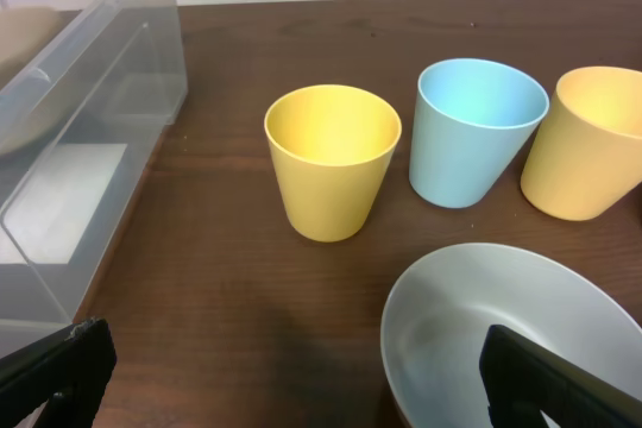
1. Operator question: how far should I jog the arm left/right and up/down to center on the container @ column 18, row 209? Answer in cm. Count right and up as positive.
-11.8, +0.4
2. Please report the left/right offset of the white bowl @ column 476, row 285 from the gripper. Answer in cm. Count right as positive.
+10.4
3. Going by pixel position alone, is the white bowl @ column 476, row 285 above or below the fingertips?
above
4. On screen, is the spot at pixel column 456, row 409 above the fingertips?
no
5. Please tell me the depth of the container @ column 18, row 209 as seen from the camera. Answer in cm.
16.5
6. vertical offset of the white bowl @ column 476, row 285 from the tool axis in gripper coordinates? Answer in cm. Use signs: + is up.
-5.7
